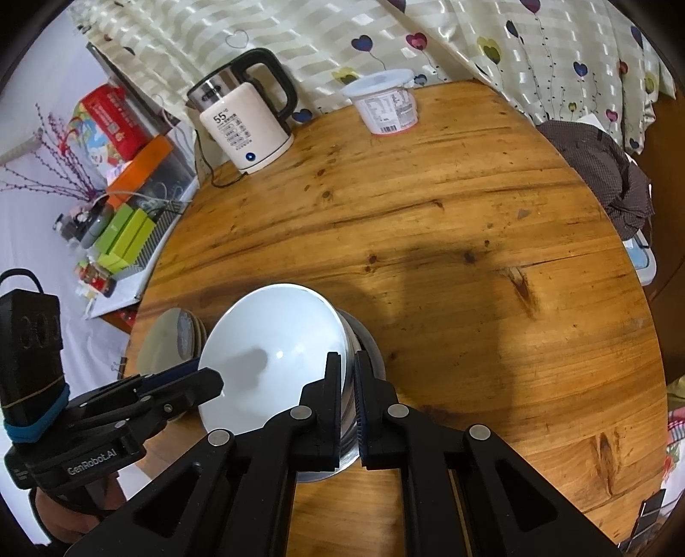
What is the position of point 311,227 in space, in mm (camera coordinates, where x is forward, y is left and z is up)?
(310, 37, 77)

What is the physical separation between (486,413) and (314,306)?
135 millimetres

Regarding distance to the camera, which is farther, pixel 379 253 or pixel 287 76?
pixel 287 76

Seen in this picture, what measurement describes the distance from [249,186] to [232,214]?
7.7cm

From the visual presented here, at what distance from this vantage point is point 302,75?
0.427 meters

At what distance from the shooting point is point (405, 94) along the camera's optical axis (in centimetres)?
29.6

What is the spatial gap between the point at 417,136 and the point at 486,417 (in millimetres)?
365

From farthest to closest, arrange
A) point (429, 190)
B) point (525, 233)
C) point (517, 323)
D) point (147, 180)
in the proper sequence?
point (147, 180)
point (429, 190)
point (525, 233)
point (517, 323)

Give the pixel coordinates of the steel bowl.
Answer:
(364, 343)

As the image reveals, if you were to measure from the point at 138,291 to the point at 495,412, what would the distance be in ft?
2.323

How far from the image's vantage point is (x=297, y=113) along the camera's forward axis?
52.6cm

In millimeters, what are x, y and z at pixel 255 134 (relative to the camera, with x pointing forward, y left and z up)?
(429, 169, 304)

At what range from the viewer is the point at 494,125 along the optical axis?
0.922ft

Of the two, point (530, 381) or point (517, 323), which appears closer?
point (530, 381)

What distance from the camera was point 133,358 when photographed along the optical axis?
36.2cm

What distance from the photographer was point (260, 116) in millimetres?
413

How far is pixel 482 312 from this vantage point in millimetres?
178

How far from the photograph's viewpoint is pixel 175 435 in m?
0.238
